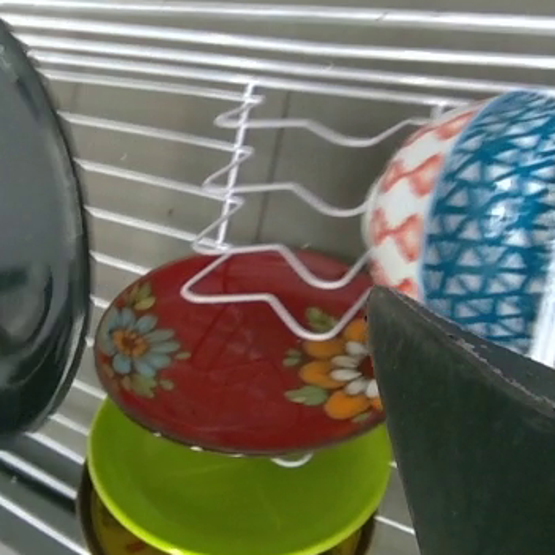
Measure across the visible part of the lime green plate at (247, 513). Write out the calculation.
Actual span: about 12.8 cm
Edge pixels: (91, 476), (376, 504)
Span in pixels = sqrt((376 - 91)^2 + (504 - 476)^2) = 286 px
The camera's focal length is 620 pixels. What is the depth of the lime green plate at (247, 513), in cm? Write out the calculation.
Distance = focal length * actual span / span in pixels = 620 * 12.8 / 286 = 27.7 cm
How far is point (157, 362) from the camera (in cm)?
30.6
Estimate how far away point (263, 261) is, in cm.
35.9
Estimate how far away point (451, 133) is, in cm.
22.4
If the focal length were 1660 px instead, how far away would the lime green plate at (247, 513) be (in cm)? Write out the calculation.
Distance = focal length * actual span / span in pixels = 1660 * 12.8 / 286 = 74.3 cm
